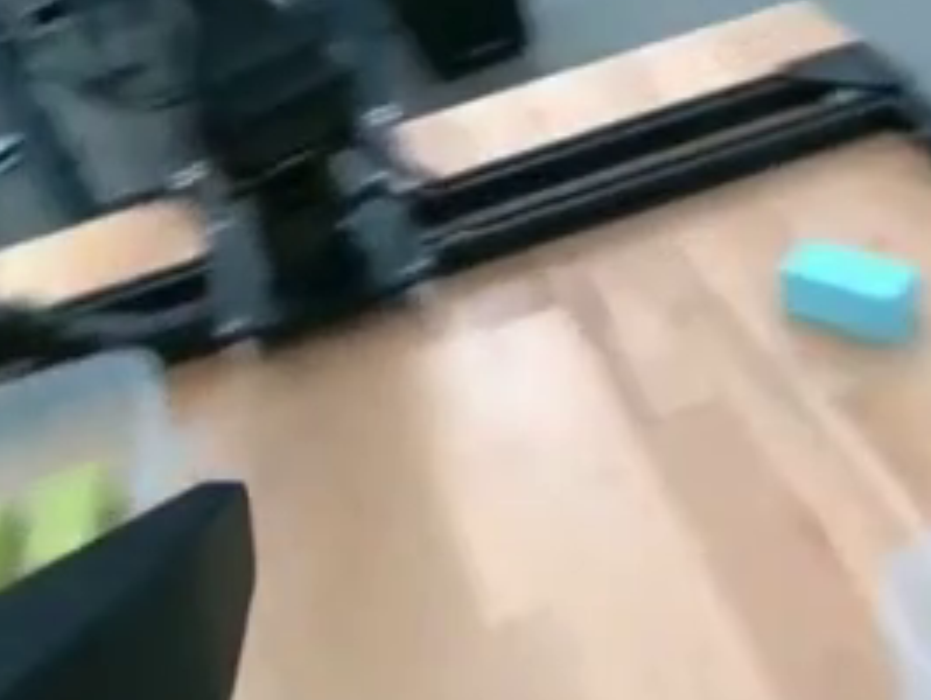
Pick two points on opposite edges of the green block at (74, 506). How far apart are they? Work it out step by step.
Physical span: about 4.3 cm
Opposite edges: (30, 529), (117, 486)
Span in pixels = sqrt((117 - 30)^2 + (529 - 486)^2) = 97 px
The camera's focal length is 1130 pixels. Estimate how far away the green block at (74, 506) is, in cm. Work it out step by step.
Distance = focal length * physical span / span in pixels = 1130 * 4.3 / 97 = 50.1 cm
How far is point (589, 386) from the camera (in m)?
0.572
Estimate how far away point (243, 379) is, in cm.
62.4
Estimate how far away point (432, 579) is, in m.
0.498
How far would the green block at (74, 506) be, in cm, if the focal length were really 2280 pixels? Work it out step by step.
Distance = focal length * physical span / span in pixels = 2280 * 4.3 / 97 = 101.1 cm
